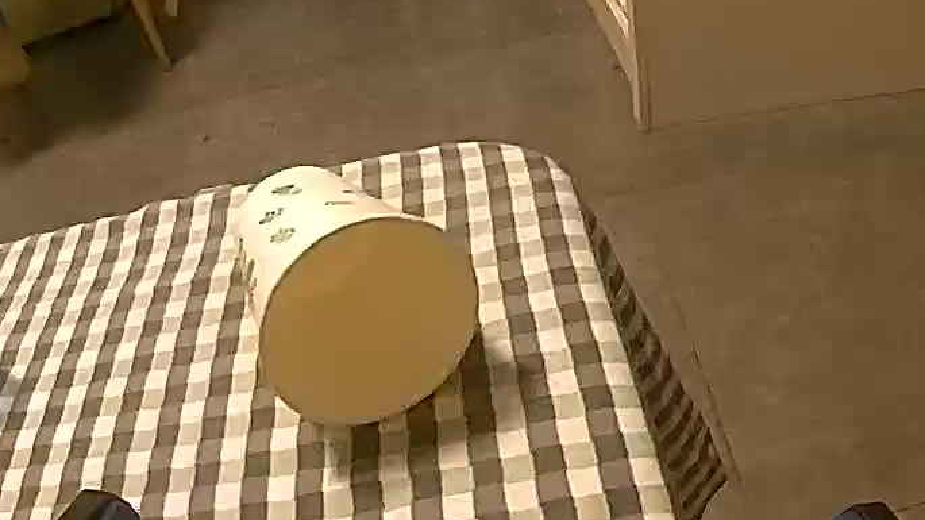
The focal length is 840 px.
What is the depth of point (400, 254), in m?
0.25
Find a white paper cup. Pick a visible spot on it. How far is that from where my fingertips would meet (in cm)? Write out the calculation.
Where the fingertips would meet: at (492, 495), depth ≈ 12.9 cm
White paper cup: at (362, 292), depth ≈ 24.5 cm
Ahead = object depth - fingertip depth = 24.5 - 12.9 = 11.6 cm
Right of the fingertips ≈ -3.7 cm
Down from the fingertips ≈ -2.9 cm
Total distance = √(ahead² + right² + down²) = √(11.6² + (-3.7)² + (-2.9)²) = 12.5 cm
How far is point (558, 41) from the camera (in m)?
1.63
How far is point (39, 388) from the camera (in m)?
0.31
